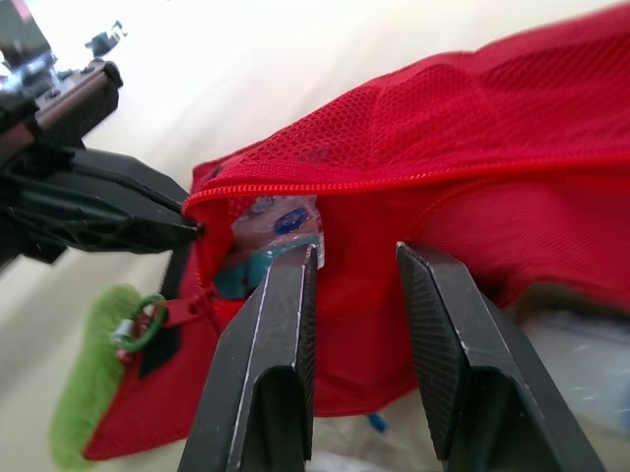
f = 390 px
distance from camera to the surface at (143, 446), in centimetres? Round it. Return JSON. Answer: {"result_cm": 14}
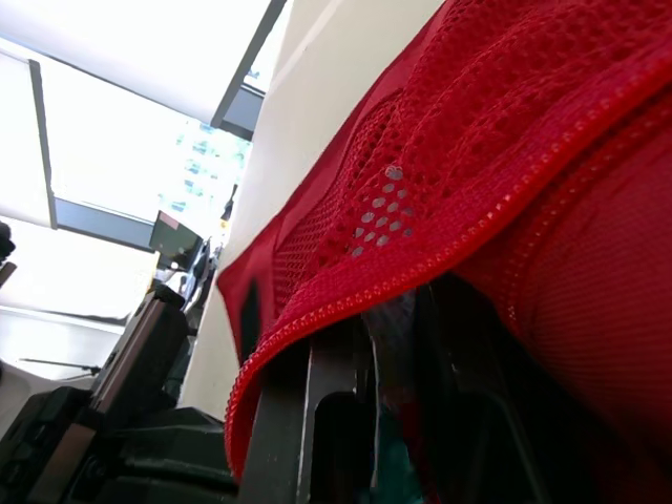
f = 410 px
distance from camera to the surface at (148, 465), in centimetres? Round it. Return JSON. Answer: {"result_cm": 10}
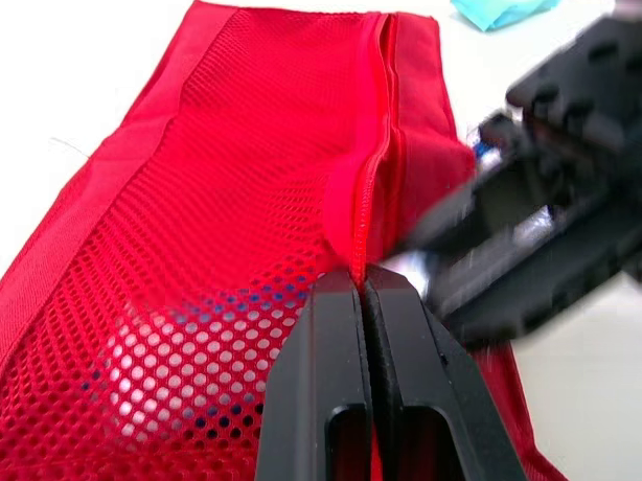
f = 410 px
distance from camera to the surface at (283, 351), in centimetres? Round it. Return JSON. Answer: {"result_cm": 7}
